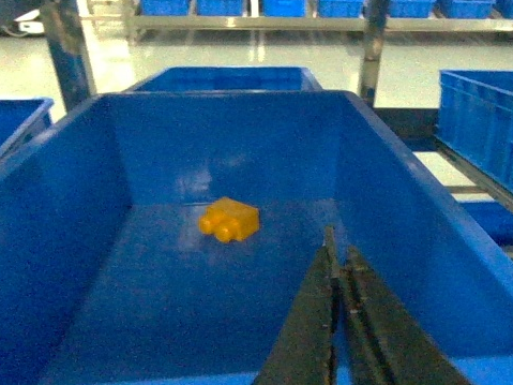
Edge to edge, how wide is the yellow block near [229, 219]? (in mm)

72

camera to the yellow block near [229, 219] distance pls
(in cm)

55.8

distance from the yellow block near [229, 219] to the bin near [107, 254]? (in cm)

15.4

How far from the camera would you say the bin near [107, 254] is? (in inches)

20.9

